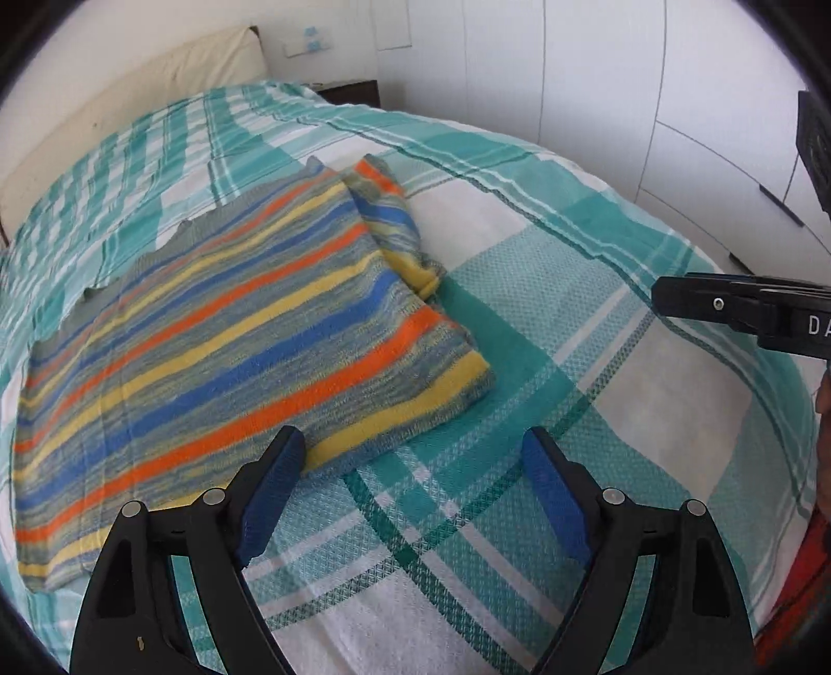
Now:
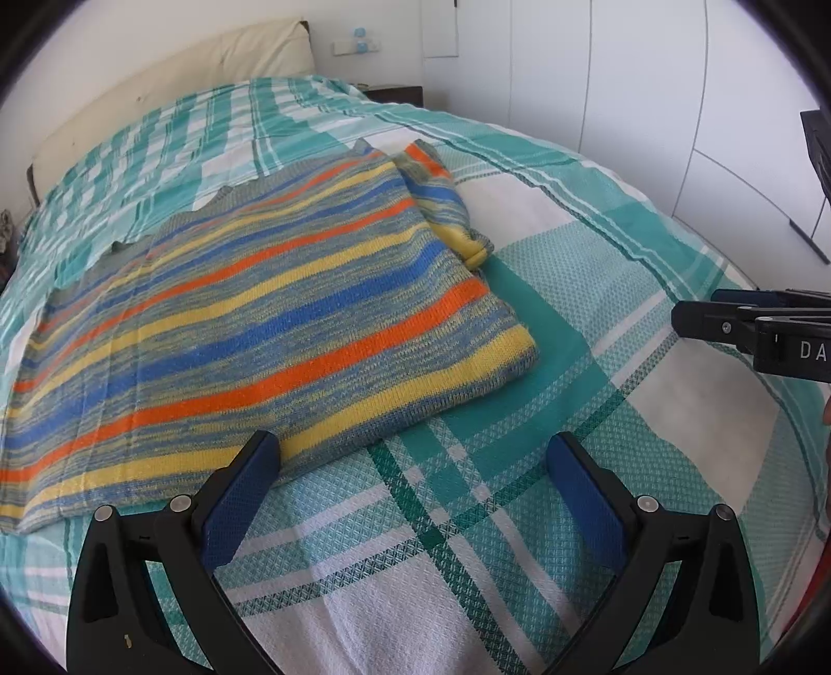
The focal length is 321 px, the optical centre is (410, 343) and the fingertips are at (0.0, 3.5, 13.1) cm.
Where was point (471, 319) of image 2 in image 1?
[427, 350]
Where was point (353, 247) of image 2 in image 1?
[311, 284]
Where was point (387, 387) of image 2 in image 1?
[357, 420]
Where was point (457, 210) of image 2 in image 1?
[407, 235]
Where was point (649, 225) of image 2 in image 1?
[609, 217]
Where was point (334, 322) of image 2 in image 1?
[301, 362]
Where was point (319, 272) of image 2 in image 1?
[282, 313]
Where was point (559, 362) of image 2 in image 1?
[519, 376]
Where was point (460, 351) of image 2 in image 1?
[420, 382]
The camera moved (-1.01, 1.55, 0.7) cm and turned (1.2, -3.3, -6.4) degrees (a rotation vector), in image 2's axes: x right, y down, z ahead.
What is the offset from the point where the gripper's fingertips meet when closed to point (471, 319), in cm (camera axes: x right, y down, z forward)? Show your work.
In image 1: (427, 350)
Lens distortion: small
Corrected for the turn = (427, 350) rotated by (-1.2, 3.3, 6.4) degrees = (444, 360)
Parallax in y = 360 - 319 = 41 px
Pixels from centre = 360 - 343 = 17 px
Depth = (focal length * move down - pixels from centre * move ahead) / parallax = (321 * 1.55 - 17 * 0.7) / 41 = (497.55 - 11.9) / 41 = 485.65 / 41 = 11.8 cm
Right of the camera = (x - centre x) * depth / focal length = (471 - 410) * 11.8 / 321 = 2.2 cm
Down from the camera = (y - centre y) * depth / focal length = (319 - 343) * 11.8 / 321 = -0.9 cm
From the fingertips = (right, down, depth) - fingertips = (2.2, -0.9, 11.8) - (0.0, 3.5, 13.1) = (2.2, -4.4, -1.3) cm
Between the fingers? no
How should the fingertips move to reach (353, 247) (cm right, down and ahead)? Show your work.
In image 1: (311, 284)
Lens distortion: small
Corrected for the turn = (311, 284) rotated by (-1.2, 3.3, 6.4) degrees = (338, 282)
Parallax in y = 282 - 247 = 35 px
Pixels from centre = 282 - 343 = -61 px
Depth = (focal length * move down - pixels from centre * move ahead) / parallax = (321 * 1.55 - (-61) * 0.7) / 35 = (497.55 - (-42.7)) / 35 = 540.25 / 35 = 15.4 cm
Right of the camera ≈ -2.9 cm
Down from the camera ≈ -4.8 cm
From the fingertips = (right, down, depth) - fingertips = (-2.9, -4.8, 15.4) - (0.0, 3.5, 13.1) = (-2.9, -8.3, 2.3) cm
Between the fingers? no
